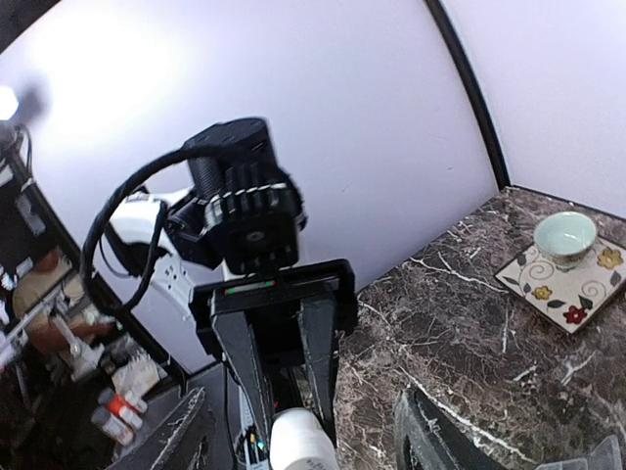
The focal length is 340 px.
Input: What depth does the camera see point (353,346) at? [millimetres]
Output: Approximately 619 mm.
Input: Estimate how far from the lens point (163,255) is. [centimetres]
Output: Roughly 49.1 cm.
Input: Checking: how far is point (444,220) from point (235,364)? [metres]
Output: They're about 0.777 m apart.
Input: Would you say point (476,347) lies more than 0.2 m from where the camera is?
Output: yep
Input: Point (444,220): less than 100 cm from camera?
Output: yep
